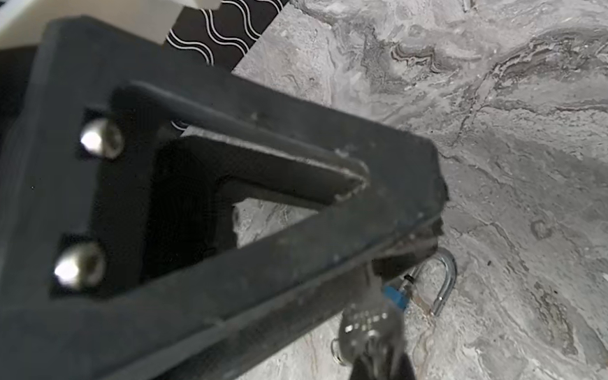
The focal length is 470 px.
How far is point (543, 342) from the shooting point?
261 mm

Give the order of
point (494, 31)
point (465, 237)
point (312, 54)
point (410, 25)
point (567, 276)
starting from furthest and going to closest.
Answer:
point (312, 54)
point (410, 25)
point (494, 31)
point (465, 237)
point (567, 276)

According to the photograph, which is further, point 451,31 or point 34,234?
point 451,31

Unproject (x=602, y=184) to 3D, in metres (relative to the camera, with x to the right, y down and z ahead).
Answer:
(0.188, -0.003, 0.270)

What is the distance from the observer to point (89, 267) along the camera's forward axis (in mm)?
87

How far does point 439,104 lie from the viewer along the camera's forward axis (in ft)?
1.259

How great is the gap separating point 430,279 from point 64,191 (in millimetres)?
274

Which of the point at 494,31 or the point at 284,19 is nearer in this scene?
the point at 494,31

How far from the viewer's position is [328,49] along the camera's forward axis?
524mm

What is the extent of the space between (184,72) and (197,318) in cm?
4.3

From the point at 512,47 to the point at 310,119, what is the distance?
1.078 ft

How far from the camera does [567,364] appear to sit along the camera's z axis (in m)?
0.249

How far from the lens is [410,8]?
464 mm

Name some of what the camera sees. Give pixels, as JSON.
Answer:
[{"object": "silver key", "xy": [372, 327]}]

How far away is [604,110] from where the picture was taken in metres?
0.286

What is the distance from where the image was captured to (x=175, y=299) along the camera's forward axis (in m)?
0.082

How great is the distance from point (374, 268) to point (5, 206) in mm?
73

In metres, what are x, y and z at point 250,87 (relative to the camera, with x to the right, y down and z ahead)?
(-0.010, -0.020, 0.097)
